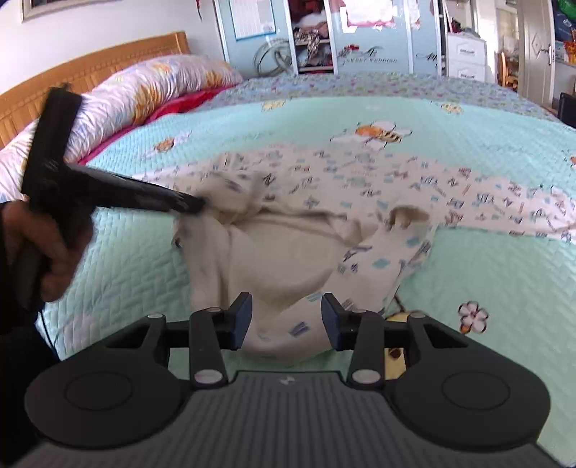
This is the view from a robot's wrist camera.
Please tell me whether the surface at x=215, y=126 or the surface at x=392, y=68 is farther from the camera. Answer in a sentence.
That would be the surface at x=392, y=68.
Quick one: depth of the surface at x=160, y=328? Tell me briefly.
About 3.0 inches.
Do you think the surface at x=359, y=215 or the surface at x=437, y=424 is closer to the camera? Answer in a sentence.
It's the surface at x=437, y=424.
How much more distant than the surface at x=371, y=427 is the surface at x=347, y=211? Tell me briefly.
by 10.2 inches
